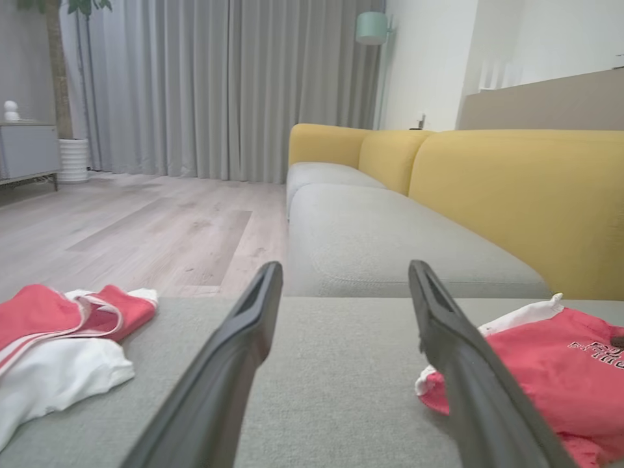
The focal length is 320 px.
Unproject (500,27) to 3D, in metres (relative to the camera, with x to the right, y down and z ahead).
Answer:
(1.040, -1.148, 1.660)

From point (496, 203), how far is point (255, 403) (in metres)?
0.95

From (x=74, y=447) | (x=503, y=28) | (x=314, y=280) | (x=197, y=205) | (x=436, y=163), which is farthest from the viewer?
(x=197, y=205)

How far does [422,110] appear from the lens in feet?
7.55

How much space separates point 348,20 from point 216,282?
131.16 inches

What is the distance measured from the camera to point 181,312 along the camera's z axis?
0.40 m

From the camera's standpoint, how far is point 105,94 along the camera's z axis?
341.6 centimetres

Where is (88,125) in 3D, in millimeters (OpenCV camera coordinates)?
(-2291, -1114, 3477)

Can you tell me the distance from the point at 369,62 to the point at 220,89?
164.4cm

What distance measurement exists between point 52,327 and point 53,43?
335.9 cm

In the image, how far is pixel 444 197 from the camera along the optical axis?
1277 mm

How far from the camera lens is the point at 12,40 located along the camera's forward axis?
2.46 metres

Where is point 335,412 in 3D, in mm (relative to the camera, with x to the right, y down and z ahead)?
(18, 143, 246)

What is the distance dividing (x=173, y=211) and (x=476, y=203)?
1949mm

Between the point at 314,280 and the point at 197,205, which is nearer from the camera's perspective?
the point at 314,280

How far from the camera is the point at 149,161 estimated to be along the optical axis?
11.877 ft

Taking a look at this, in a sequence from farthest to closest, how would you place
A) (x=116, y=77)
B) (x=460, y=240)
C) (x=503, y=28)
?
(x=116, y=77)
(x=503, y=28)
(x=460, y=240)

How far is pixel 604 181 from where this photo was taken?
1.971ft

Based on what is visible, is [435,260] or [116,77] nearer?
[435,260]

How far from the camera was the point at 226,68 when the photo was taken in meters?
3.43

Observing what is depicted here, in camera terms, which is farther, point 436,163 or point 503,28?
point 503,28

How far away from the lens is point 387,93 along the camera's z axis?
3.19 m

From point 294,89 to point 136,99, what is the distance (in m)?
1.62
